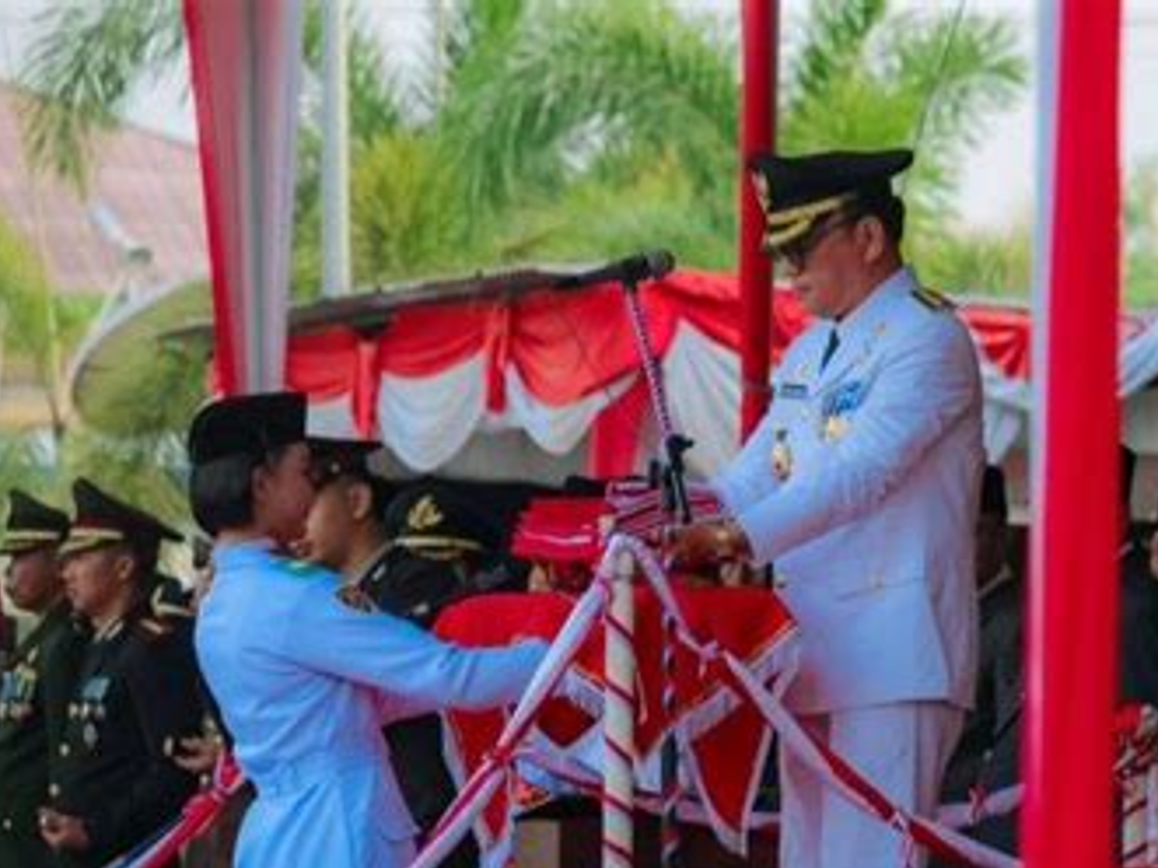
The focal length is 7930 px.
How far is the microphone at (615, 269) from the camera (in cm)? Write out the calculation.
Edge pixels: (558, 289), (672, 253)
Physical size across the view ≈ 24.0 cm
Apparent size = √((672 − 558)² + (289 − 253)²) = 120 px
Distance from the camera = focal length × physical size / apparent size = 7930 × 24.0 / 120 = 1586.0 cm
